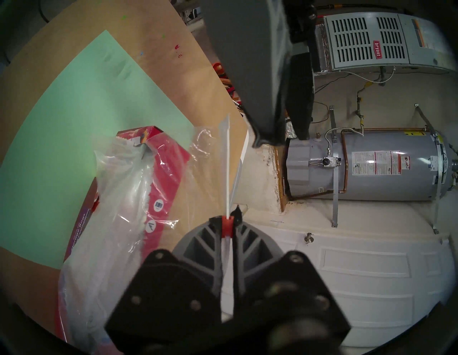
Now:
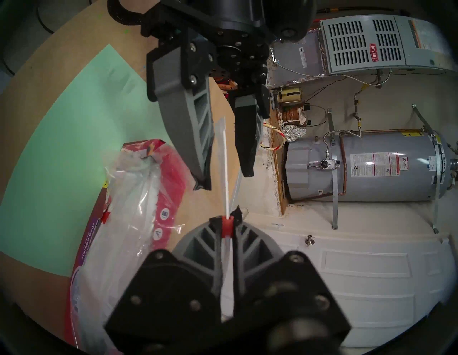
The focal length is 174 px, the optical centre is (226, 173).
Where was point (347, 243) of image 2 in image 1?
[346, 242]
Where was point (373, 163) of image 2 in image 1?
[374, 162]
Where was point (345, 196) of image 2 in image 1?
[346, 194]
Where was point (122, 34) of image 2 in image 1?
[119, 21]
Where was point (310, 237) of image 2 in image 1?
[309, 234]
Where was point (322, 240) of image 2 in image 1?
[321, 238]
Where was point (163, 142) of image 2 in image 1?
[158, 130]
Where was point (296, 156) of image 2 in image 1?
[297, 153]
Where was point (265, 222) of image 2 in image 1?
[264, 219]
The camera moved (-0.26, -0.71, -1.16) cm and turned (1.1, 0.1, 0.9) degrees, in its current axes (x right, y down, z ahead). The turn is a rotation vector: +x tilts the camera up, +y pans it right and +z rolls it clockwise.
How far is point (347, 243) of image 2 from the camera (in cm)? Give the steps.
Same point in image 1: (346, 242)
Lens distortion: too large to triangulate
Depth by eye ≈ 120.0 cm
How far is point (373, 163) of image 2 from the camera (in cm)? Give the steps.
Same point in image 1: (374, 162)
Lens distortion: too large to triangulate
Depth by eye ≈ 122.0 cm
